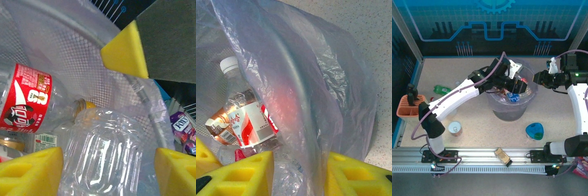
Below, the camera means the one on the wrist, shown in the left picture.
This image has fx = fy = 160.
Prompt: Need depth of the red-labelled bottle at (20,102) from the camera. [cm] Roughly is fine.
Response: Somewhere near 12 cm.

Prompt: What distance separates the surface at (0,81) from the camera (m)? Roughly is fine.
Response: Looks like 0.12 m.

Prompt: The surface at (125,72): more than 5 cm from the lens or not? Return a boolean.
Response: true

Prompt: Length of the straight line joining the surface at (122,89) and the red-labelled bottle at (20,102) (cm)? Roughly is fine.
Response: About 8 cm apart.

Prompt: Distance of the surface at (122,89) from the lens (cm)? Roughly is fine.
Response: It's roughly 14 cm from the lens.

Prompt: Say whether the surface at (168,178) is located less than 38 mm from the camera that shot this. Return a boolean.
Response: false

